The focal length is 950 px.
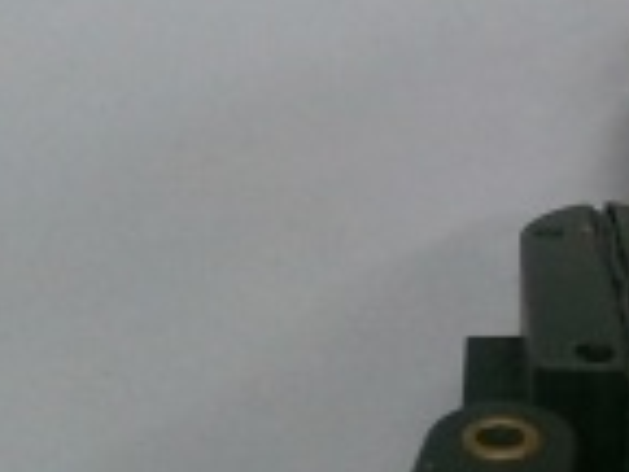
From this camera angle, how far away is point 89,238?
0.427ft

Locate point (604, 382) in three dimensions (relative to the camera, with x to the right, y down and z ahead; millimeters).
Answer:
(22, 11, 69)

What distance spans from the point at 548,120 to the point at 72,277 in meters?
0.066

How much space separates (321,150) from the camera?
132 mm

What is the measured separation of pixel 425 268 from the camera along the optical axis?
0.120 m

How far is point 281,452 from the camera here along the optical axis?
111mm

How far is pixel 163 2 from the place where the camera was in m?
0.151

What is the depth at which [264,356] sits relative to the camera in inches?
4.62

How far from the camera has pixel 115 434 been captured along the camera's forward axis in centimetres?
11.5

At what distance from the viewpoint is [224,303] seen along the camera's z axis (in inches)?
4.81

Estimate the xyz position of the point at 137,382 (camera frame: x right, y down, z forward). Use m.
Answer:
(-0.020, 0.017, 0.118)

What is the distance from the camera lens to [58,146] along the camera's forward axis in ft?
0.456

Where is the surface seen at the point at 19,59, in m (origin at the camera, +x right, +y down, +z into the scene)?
(-0.042, -0.026, 0.149)

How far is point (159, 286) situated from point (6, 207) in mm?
25
